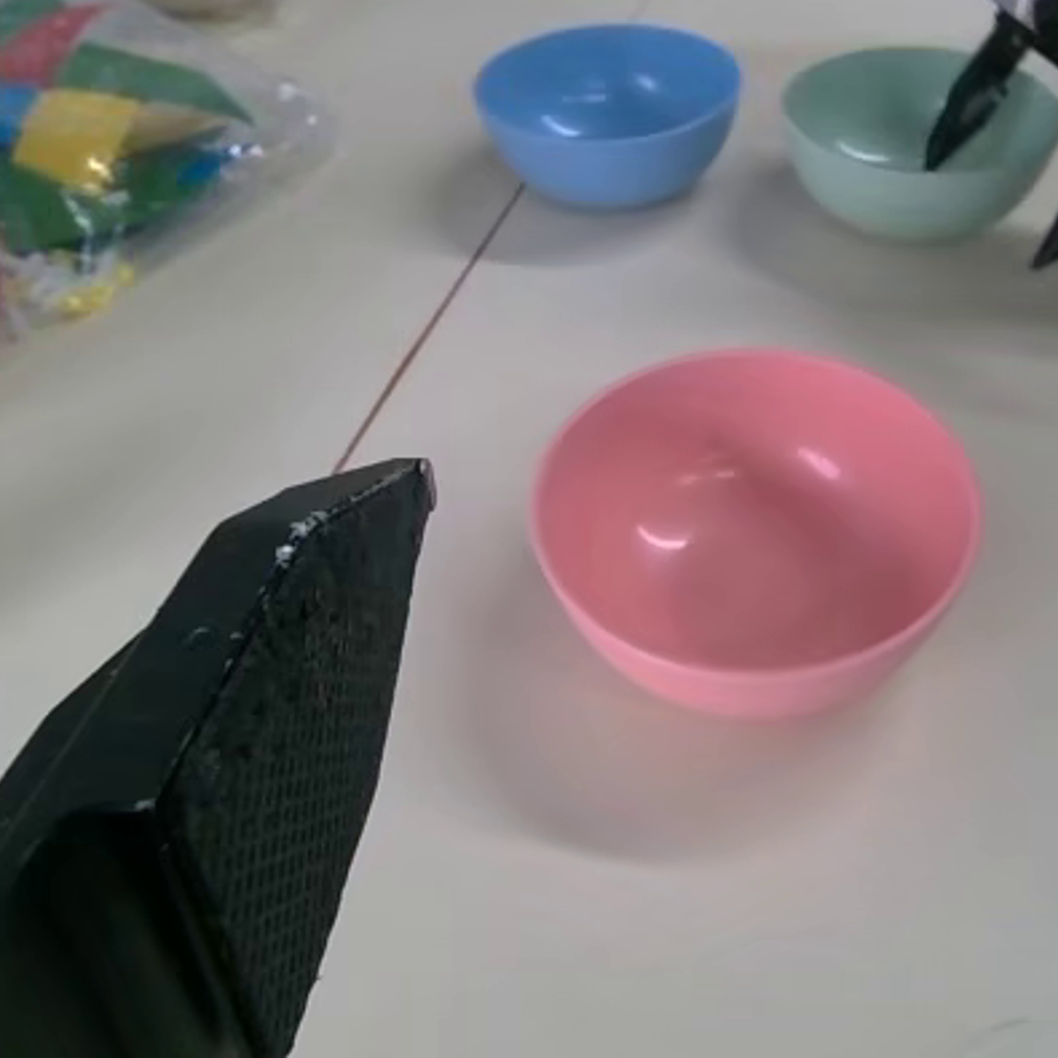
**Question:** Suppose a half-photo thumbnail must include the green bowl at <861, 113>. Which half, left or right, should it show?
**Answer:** right

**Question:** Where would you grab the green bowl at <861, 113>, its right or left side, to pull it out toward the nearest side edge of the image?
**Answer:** right

